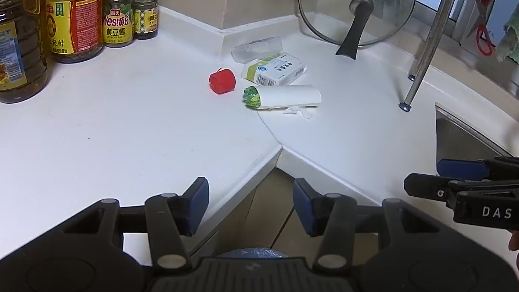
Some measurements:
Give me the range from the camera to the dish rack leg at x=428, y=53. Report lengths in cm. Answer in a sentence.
Along the camera's viewing axis, the dish rack leg at x=428, y=53 is 45.4 cm out.
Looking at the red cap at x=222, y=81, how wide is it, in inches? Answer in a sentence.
The span of the red cap at x=222, y=81 from edge to edge is 1.7 in.
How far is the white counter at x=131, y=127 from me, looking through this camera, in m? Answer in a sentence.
The distance from the camera to the white counter at x=131, y=127 is 0.327 m.
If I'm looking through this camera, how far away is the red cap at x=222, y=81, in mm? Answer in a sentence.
Relative to the camera, the red cap at x=222, y=81 sits at a depth of 415 mm.
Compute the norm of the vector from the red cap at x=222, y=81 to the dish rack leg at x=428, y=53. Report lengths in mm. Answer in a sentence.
The direct distance between the red cap at x=222, y=81 and the dish rack leg at x=428, y=53 works out to 408 mm.
